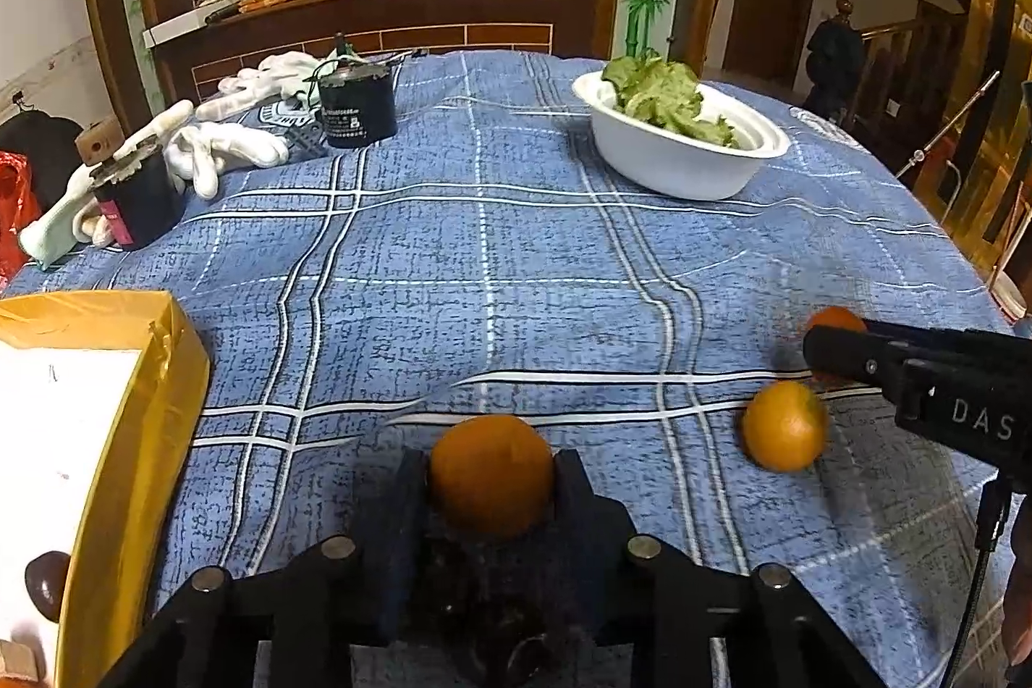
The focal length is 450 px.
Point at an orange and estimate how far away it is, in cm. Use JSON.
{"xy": [489, 474], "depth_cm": 10.9}
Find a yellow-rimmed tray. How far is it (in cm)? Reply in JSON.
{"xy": [135, 373], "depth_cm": 11.2}
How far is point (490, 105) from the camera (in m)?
0.33
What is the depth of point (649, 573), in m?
0.07
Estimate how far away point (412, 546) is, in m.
0.09
